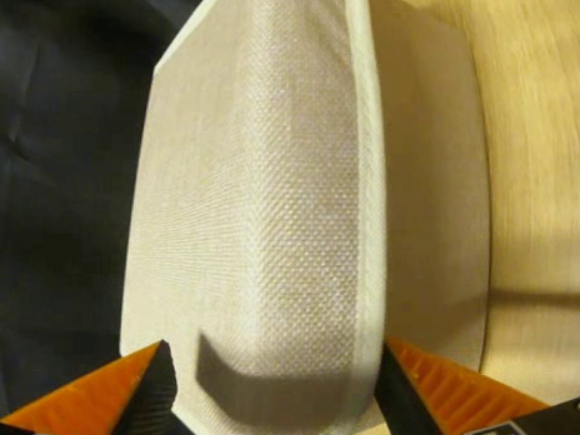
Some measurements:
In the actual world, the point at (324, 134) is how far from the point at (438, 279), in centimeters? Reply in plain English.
Between the point at (324, 134) and the point at (438, 279), the distance is 12cm.
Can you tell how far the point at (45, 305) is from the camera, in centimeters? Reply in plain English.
Seen from the camera, the point at (45, 305) lies at a depth of 62cm.
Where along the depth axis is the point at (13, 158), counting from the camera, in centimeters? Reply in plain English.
Seen from the camera, the point at (13, 158) lies at a depth of 61cm.
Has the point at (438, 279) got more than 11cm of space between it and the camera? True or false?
True
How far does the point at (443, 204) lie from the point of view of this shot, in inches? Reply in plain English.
The point at (443, 204) appears at a camera distance of 8in.
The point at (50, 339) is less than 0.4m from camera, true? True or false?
False
